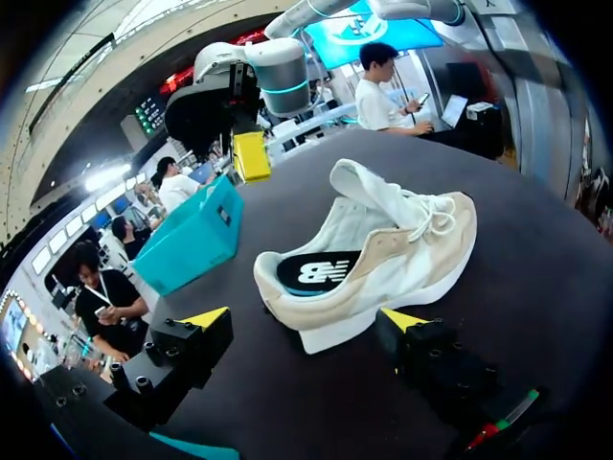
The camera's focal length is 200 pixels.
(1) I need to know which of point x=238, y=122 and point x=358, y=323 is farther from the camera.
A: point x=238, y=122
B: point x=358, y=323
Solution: B
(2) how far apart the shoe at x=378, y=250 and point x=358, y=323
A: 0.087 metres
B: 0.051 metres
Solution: A
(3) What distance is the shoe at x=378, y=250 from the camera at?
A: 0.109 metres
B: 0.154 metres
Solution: B
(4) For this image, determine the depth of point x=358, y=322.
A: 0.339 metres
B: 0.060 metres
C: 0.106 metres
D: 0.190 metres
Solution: D
